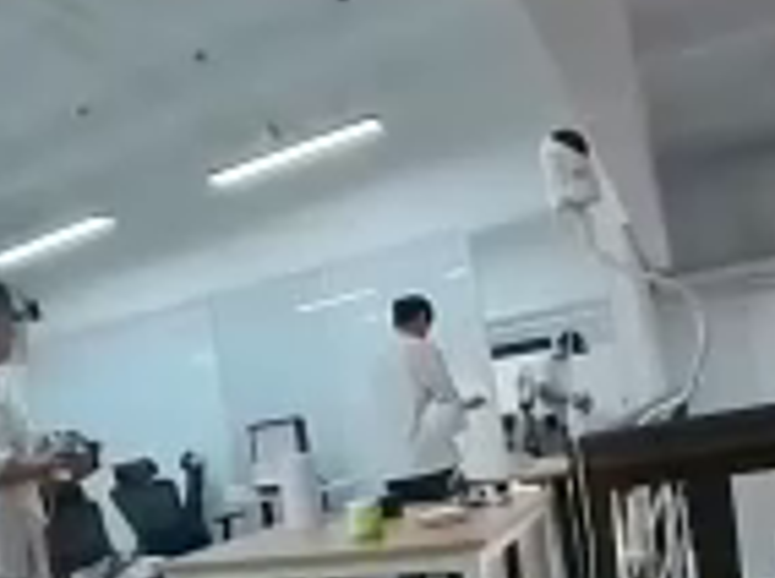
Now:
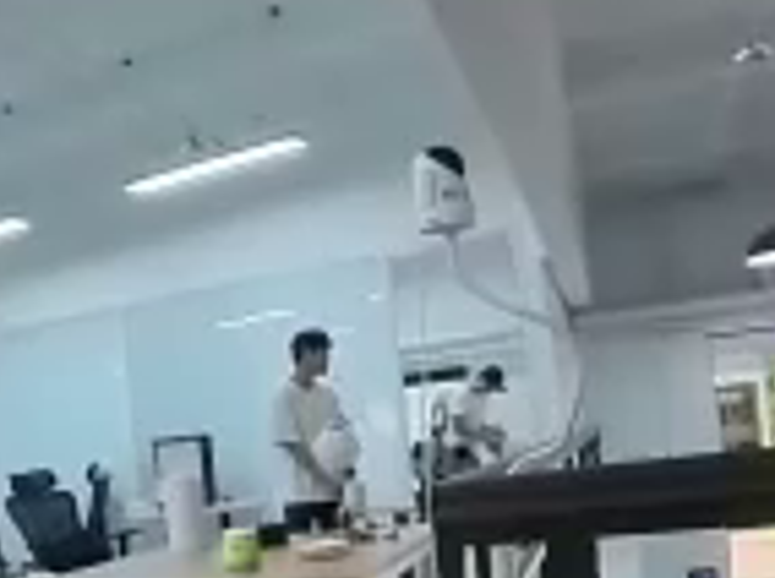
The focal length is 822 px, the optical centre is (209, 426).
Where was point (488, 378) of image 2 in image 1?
[570, 346]
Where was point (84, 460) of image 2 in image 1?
[178, 449]
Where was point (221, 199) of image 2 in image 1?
[302, 184]
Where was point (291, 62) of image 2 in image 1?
[362, 46]
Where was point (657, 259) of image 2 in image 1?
[739, 218]
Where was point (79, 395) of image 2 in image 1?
[168, 385]
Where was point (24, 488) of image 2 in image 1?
[127, 478]
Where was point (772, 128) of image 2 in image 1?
out of view
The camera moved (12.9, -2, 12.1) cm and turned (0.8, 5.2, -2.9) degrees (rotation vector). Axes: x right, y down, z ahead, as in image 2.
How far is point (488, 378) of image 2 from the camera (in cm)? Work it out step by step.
In image 1: (570, 346)
Lens distortion: too large to triangulate
Estimated depth ≈ 532.0 cm
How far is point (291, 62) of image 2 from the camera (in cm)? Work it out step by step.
In image 1: (362, 46)
Lens distortion: too large to triangulate
Estimated depth ≈ 519.5 cm
